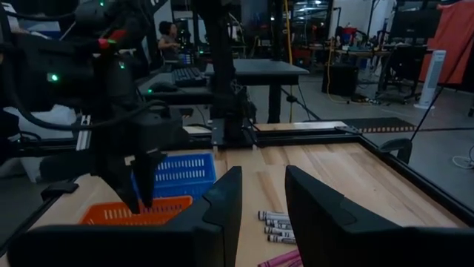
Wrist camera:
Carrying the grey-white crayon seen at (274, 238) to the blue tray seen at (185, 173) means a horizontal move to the left in the frame.
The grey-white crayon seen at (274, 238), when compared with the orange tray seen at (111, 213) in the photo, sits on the right.
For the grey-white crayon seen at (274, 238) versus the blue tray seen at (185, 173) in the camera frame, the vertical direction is down.
